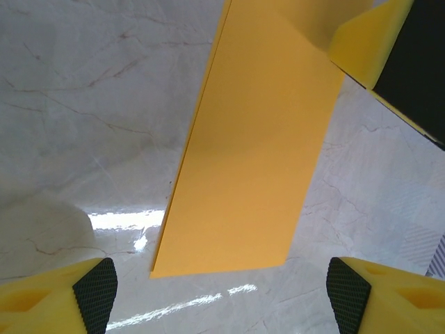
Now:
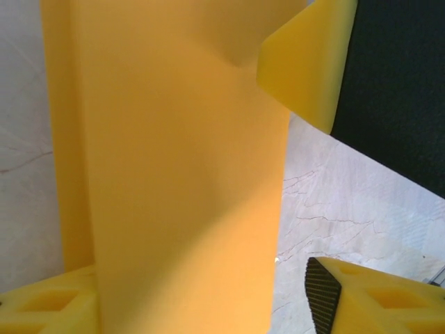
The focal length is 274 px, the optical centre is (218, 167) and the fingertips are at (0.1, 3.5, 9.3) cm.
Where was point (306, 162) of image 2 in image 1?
[339, 135]
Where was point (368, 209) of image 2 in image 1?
[367, 201]
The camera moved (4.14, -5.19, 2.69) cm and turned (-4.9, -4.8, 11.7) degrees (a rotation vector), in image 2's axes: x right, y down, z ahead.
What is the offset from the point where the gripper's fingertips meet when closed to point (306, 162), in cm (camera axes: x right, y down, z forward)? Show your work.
In image 1: (339, 135)
Lens distortion: small
Without the rotation = (339, 135) rotated by (4.9, 4.8, -11.7) degrees = (358, 81)
Disparity in y = 81 - 162 = -81 px
Pixels from centre = 81 - 167 = -86 px
Depth = (focal length * move down - pixels from centre * move ahead) / disparity = (274 * (-5.19) - (-86) * 2.69) / (-81) = (-1422.06 - (-231.34)) / (-81) = -1190.72 / (-81) = 14.7 cm
Right of the camera = (x - centre x) * depth / focal length = (306 - 218) * 14.7 / 274 = 4.7 cm
Down from the camera = (y - centre y) * depth / focal length = (162 - 167) * 14.7 / 274 = -0.3 cm
Offset = (right, down, depth) - fingertips = (4.7, -0.3, 14.7) - (0.1, 3.5, 9.3) = (4.6, -3.8, 5.4) cm
Between the fingers? no
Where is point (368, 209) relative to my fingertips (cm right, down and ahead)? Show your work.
In image 1: (367, 201)
Lens distortion: small
Without the rotation = (367, 201) rotated by (4.9, 4.8, -11.7) degrees = (399, 144)
Disparity in y = 144 - 209 = -65 px
Pixels from centre = 144 - 167 = -23 px
Depth = (focal length * move down - pixels from centre * move ahead) / disparity = (274 * (-5.19) - (-23) * 2.69) / (-65) = (-1422.06 - (-61.87)) / (-65) = -1360.19 / (-65) = 20.9 cm
Right of the camera ≈ 11.6 cm
Down from the camera ≈ 3.2 cm
Offset = (right, down, depth) - fingertips = (11.6, 3.2, 20.9) - (0.1, 3.5, 9.3) = (11.5, -0.3, 11.6) cm
Between the fingers? no
